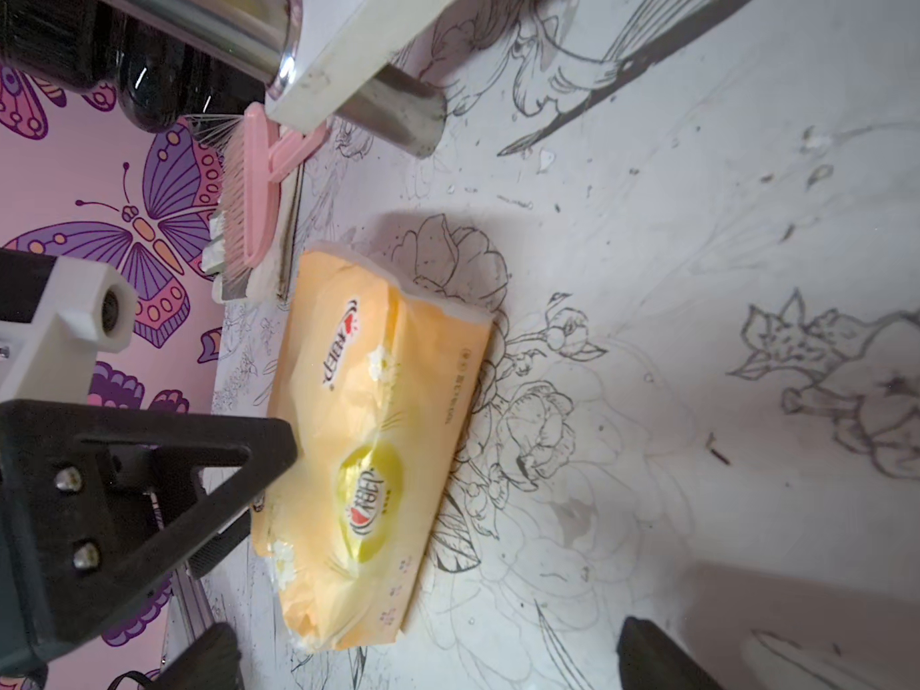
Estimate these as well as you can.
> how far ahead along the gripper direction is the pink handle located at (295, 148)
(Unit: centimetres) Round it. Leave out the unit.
29
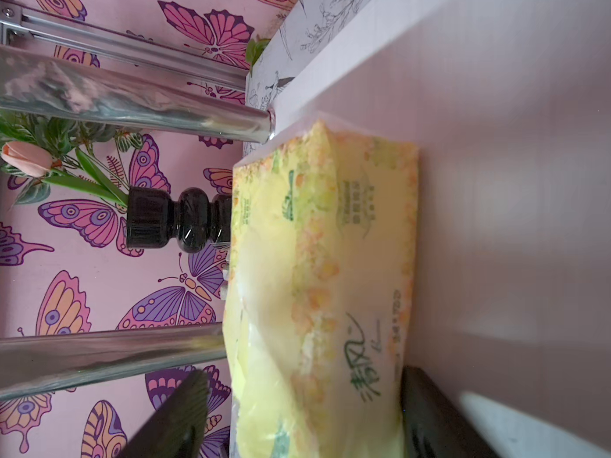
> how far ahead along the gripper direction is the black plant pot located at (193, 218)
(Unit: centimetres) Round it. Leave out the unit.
36
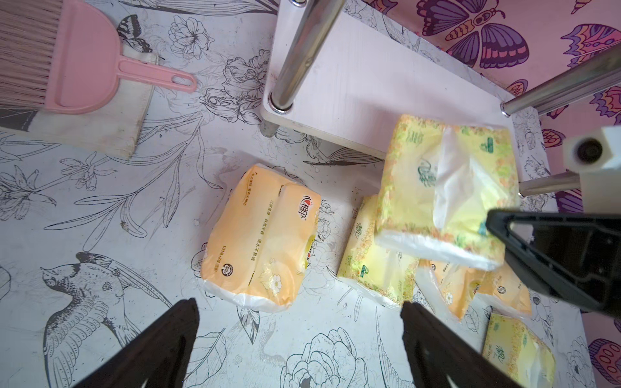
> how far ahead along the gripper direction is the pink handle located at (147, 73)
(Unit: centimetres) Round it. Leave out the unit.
23
